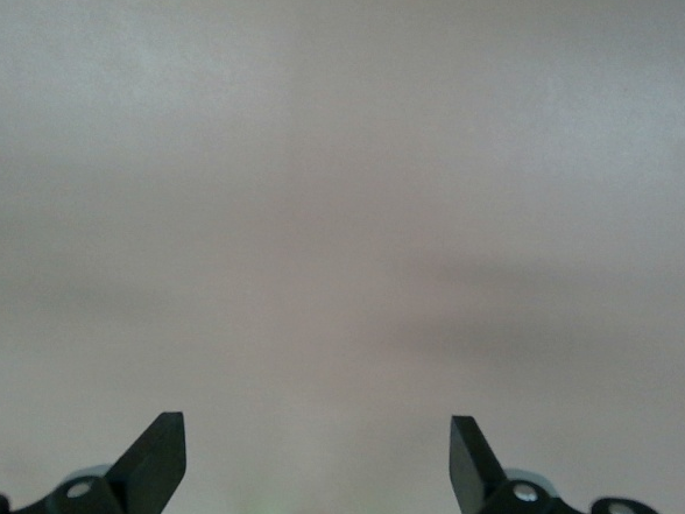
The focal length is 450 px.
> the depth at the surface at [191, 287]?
574mm
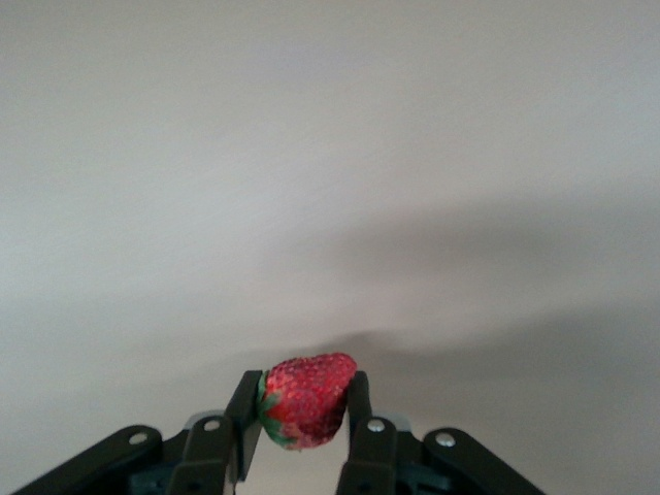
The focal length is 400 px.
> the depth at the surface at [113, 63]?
197mm
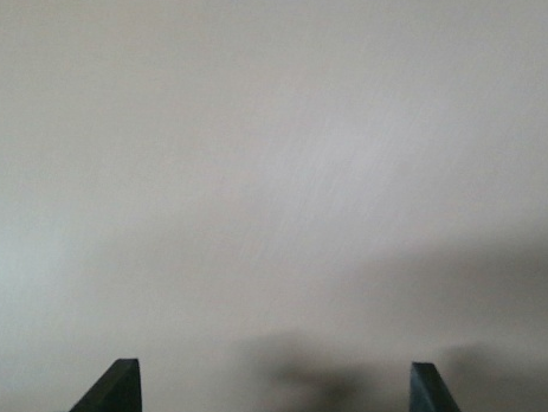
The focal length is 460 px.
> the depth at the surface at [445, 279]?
177mm
